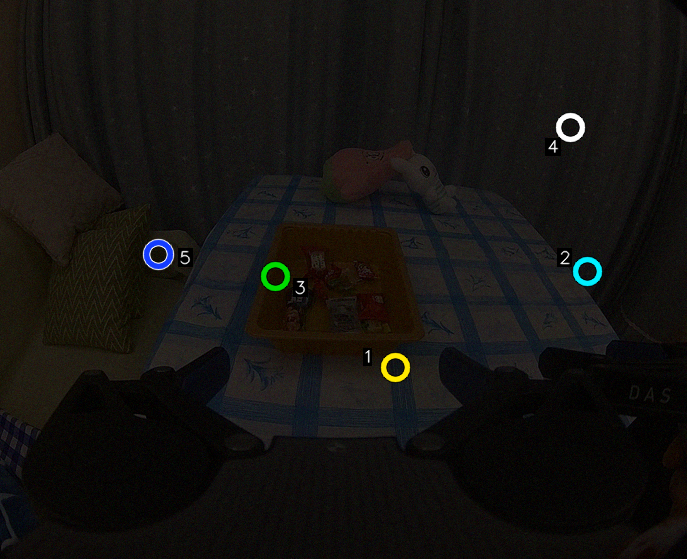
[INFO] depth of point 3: 48.2 cm
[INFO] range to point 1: 41.2 cm
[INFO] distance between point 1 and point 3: 22.1 cm
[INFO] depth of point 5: 100.6 cm
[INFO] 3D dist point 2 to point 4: 65.0 cm
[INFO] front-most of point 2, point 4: Point 4
